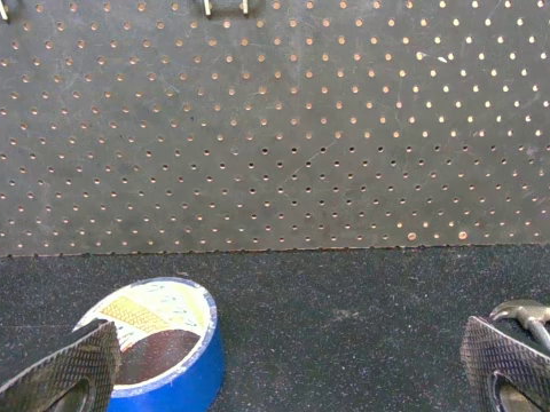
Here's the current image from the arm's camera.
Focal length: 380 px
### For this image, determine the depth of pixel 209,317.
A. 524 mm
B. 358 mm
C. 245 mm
C.

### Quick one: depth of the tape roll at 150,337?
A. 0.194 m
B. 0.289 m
B.

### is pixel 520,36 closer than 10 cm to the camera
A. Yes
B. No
B.

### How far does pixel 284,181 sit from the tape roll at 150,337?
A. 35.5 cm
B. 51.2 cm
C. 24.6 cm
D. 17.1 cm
D.

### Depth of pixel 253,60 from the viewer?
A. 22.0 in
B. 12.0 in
B.

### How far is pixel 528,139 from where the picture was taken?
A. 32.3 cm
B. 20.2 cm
A.

